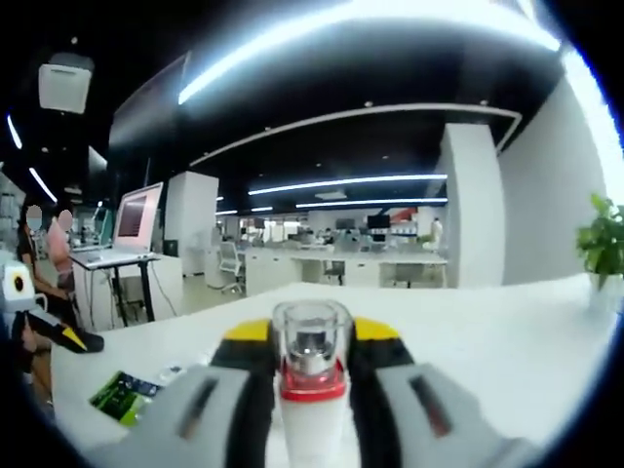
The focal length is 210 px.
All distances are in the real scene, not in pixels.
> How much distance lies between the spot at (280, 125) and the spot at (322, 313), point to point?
11 feet
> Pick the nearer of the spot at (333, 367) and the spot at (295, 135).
the spot at (333, 367)
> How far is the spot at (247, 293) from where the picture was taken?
10 feet
